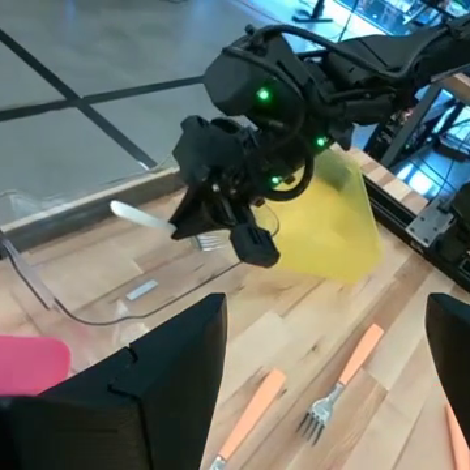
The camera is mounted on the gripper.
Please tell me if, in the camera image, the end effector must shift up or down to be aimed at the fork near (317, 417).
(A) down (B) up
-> A
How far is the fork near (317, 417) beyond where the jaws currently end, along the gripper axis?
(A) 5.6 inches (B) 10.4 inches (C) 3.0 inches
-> B
